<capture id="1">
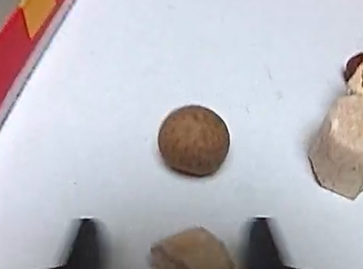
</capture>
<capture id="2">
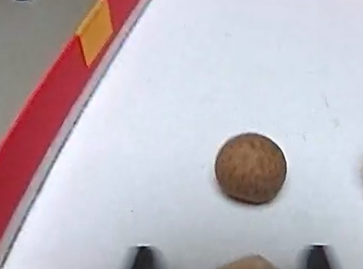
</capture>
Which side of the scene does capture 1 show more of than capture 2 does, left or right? Right
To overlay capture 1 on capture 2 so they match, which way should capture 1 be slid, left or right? Right
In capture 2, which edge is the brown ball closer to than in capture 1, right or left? Right
